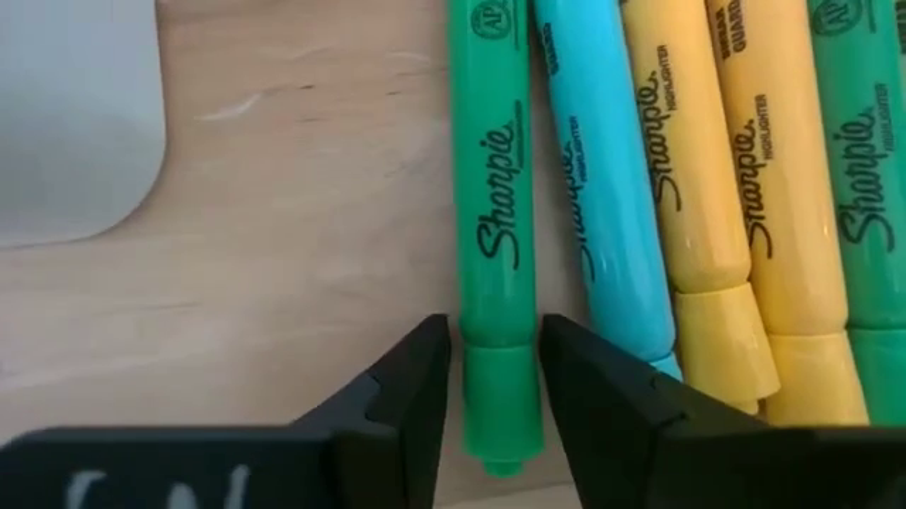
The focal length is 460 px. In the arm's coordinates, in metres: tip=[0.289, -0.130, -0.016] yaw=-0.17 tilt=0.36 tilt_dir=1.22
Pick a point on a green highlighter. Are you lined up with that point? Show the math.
Green highlighter: at (493, 212)
Spot straight below the gripper: (499, 338)
Offset right in the picture ≈ -0.004 m
Offset up in the picture ≈ 0.029 m
Picture right, in the arm's axes = (cos(yaw), sin(yaw)) = (cos(-0.17), sin(-0.17)) = (0.986, -0.169)
Picture up, in the arm's axes = (-sin(yaw), cos(yaw)) = (0.169, 0.986)
Move = offset right × picture right + offset up × picture up = -0.004 × (0.986, -0.169) + 0.029 × (0.169, 0.986) = (0.001, 0.029) m
Goal = tip + move = (0.289, -0.130) + (0.001, 0.029) = (0.290, -0.101) m
Distance to move = √(0.001² + 0.029²) = 0.029 m
Lined up (within 0.02 m)? 0.029 ≥ 0.02, so no
